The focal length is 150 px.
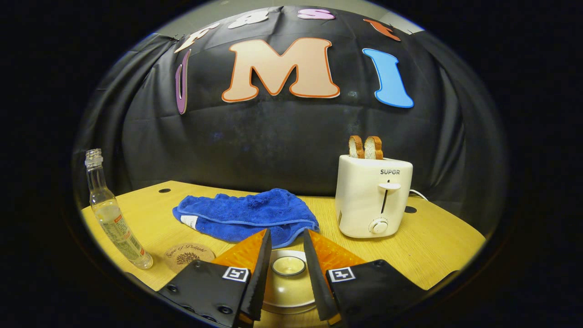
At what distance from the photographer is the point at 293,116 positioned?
1.350ft

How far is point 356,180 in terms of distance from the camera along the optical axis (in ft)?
0.742

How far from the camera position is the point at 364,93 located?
0.363m

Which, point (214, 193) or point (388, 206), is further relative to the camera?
point (214, 193)

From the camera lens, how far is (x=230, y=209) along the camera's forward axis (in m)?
0.304

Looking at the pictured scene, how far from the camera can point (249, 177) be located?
0.506 metres

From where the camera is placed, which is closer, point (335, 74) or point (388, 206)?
point (388, 206)

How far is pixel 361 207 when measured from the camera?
0.731 ft

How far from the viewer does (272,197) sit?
12.96 inches

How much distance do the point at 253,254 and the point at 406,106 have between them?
58.2cm

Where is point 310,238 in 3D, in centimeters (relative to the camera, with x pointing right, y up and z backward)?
(1.7, -7.1, -11.5)

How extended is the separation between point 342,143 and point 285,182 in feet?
0.788

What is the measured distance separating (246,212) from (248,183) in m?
0.243

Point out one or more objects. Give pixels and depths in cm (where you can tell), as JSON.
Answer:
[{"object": "bottle", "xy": [114, 218]}, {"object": "crumpled blue towel", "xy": [246, 216], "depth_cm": 27.0}, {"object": "white toaster", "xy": [373, 196], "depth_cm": 21.0}]

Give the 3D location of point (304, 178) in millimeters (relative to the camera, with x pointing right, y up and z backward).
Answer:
(43, -39, -478)

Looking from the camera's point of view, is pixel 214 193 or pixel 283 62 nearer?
pixel 283 62

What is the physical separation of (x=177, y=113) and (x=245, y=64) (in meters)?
0.377

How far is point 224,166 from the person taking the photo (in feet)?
1.642
